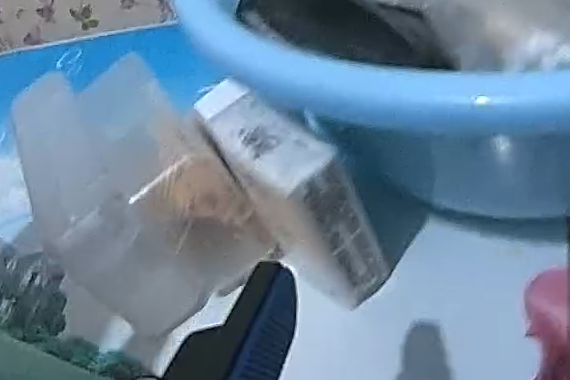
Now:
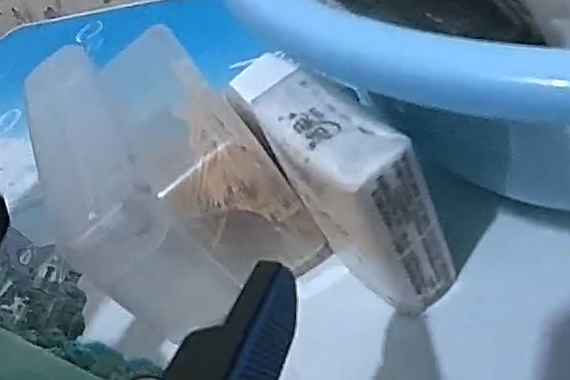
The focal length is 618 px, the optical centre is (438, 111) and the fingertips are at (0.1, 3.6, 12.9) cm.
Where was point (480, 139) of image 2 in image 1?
[407, 154]
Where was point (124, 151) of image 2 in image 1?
[99, 165]
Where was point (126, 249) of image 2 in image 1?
[102, 248]
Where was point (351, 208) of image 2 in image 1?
[289, 210]
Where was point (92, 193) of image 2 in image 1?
[71, 200]
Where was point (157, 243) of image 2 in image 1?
[128, 243]
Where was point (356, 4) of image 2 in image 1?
[293, 38]
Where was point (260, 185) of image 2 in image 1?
[218, 194]
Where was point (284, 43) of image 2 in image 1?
[232, 72]
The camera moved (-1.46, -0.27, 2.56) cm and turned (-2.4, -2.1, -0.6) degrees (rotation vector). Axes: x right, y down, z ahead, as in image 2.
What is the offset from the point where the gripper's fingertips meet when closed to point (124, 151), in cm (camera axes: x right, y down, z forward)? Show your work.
In image 1: (99, 165)
Lens distortion: too large to triangulate
Depth by eye ≈ 15.6 cm
Right of the camera ≈ -8.7 cm
Down from the camera ≈ 1.1 cm
Offset = (right, down, depth) - fingertips = (-8.7, 1.1, 15.6) - (0.1, 3.6, 12.9) = (-8.8, -2.5, 2.7) cm
Between the fingers? no
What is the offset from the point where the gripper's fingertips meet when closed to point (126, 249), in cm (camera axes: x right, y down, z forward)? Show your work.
In image 1: (102, 248)
Lens distortion: too large to triangulate
Depth by eye ≈ 14.4 cm
Right of the camera ≈ -8.1 cm
Down from the camera ≈ 3.6 cm
Offset = (right, down, depth) - fingertips = (-8.1, 3.6, 14.4) - (0.1, 3.6, 12.9) = (-8.2, 0.0, 1.5) cm
Between the fingers? no
